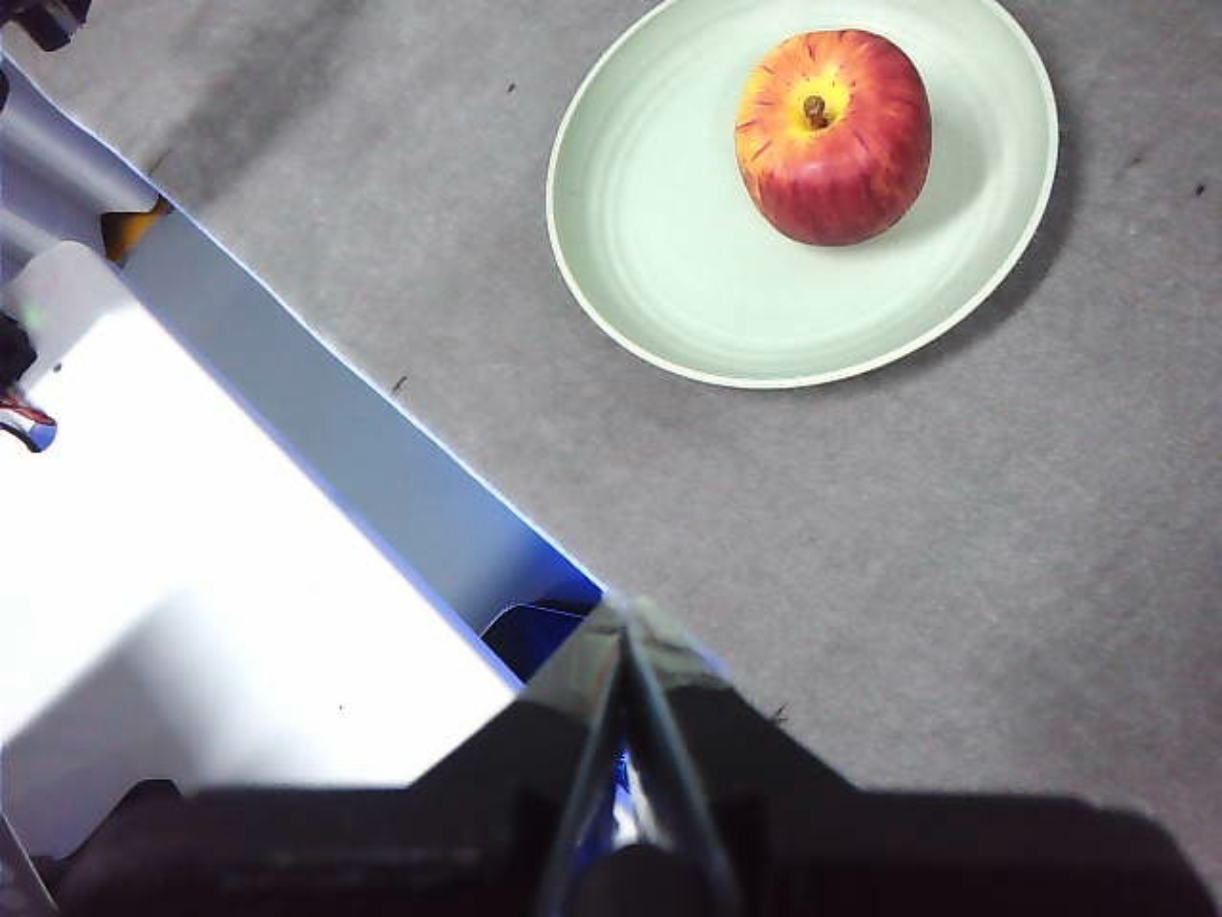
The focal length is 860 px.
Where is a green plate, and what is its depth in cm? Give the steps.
Location: (669, 251)
Edge pixels: (547, 194), (1049, 194)
Apparent size = 1049 − 547 = 502 px
Actual size ≈ 19.5 cm
Distance = focal length × actual size / apparent size = 860 × 19.5 / 502 = 33.4 cm
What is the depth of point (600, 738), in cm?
10.2
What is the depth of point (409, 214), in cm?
41.7
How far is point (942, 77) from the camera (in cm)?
35.2
